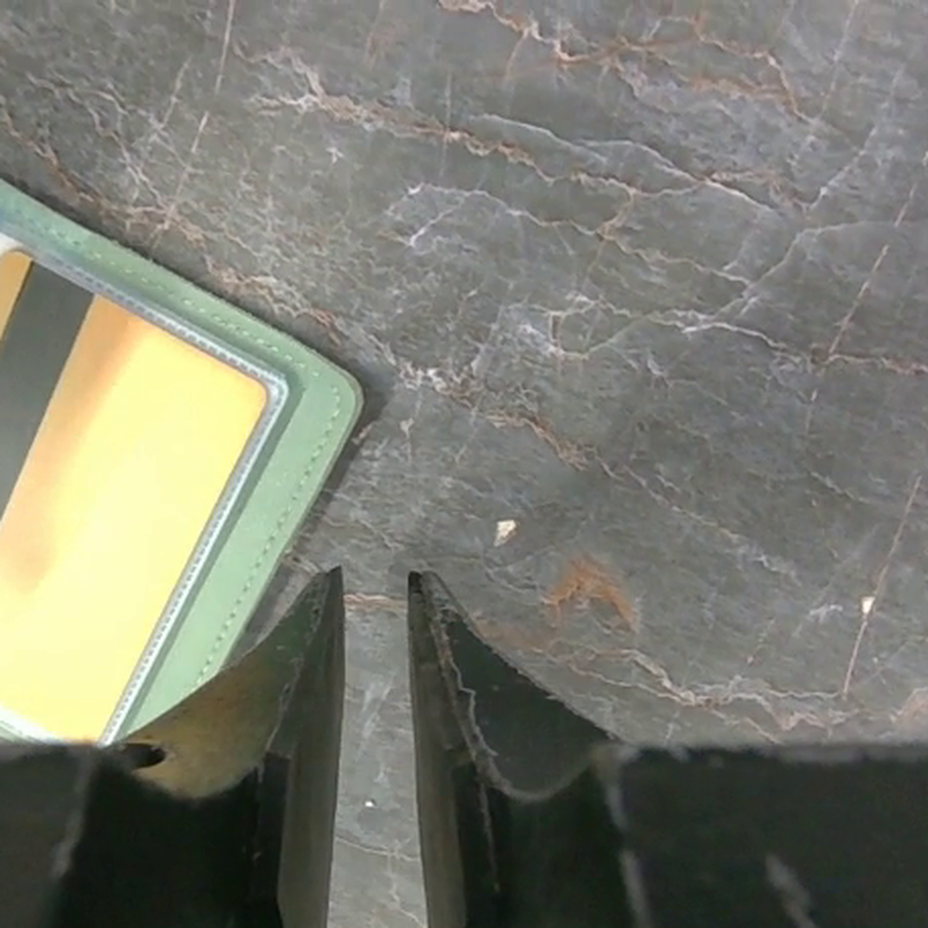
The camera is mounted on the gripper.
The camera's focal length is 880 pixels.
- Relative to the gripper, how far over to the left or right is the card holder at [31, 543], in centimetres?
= left: 6.8
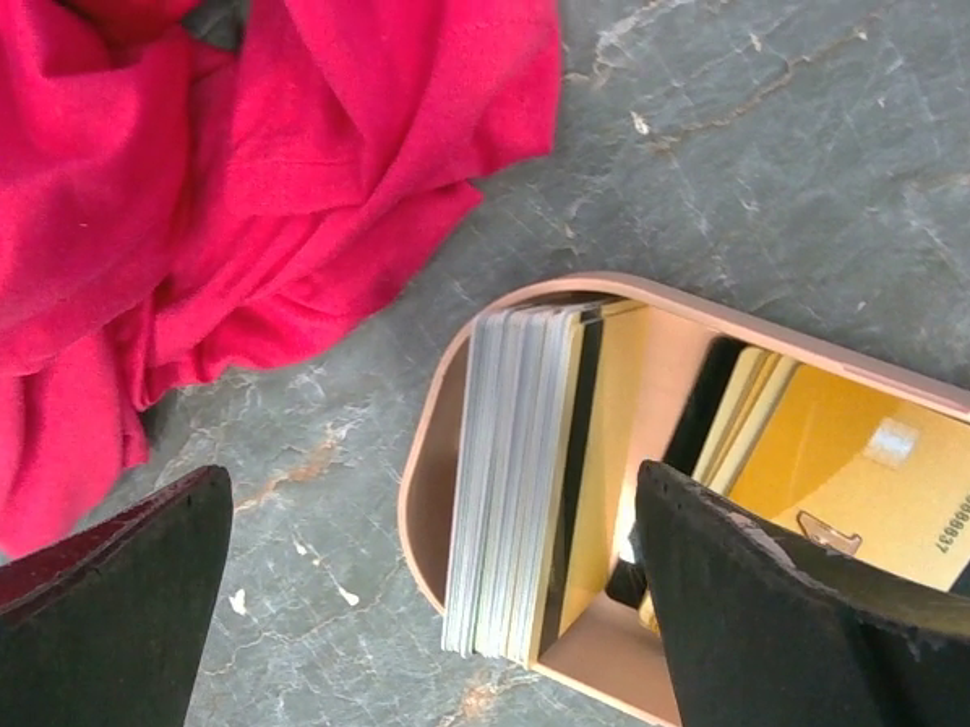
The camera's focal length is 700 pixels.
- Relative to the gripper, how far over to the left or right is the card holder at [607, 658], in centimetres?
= right: 4.8
